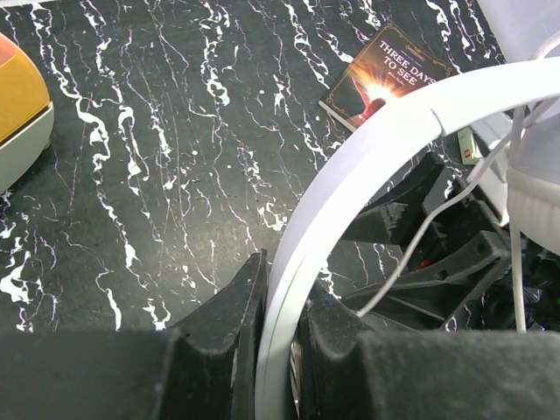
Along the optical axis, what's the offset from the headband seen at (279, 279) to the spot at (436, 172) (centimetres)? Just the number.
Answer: 24.2
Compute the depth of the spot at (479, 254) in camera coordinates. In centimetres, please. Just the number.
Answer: 25.8
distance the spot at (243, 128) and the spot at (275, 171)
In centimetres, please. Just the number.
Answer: 7.6
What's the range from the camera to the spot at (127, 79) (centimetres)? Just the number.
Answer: 50.7
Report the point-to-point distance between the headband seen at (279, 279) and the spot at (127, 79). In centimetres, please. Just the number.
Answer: 50.6
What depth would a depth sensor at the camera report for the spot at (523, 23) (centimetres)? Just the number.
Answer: 67.6
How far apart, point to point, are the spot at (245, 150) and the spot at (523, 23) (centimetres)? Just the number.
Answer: 57.3
